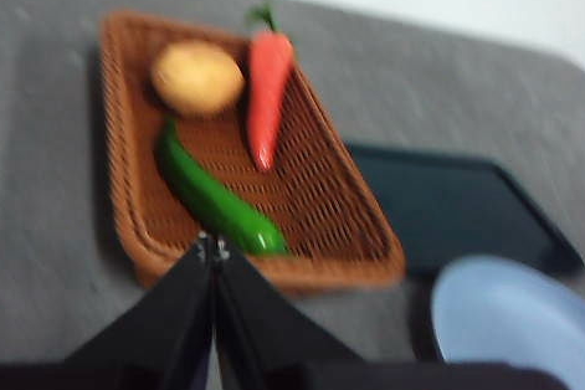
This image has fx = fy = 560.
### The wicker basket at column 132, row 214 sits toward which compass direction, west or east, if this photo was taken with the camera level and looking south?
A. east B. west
A

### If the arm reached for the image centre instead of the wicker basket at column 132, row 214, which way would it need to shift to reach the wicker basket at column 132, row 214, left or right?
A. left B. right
A

